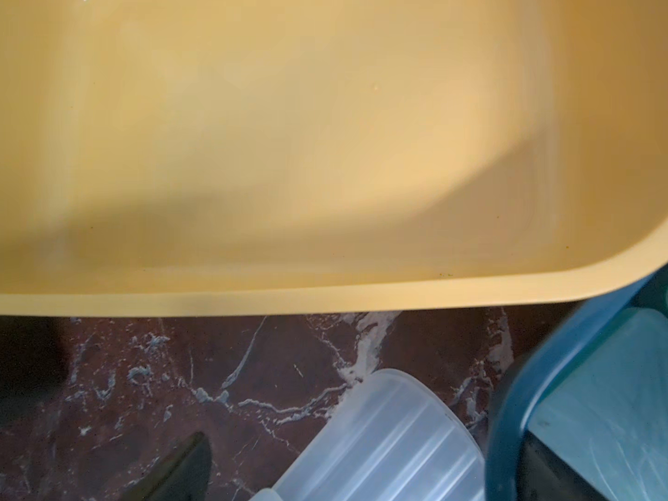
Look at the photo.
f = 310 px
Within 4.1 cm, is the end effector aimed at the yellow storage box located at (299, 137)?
no

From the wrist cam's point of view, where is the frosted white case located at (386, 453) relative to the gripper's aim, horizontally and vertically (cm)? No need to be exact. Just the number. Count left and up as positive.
(-1, -5)

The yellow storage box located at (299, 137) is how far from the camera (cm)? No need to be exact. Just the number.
19

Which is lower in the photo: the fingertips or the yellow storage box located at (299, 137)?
the fingertips

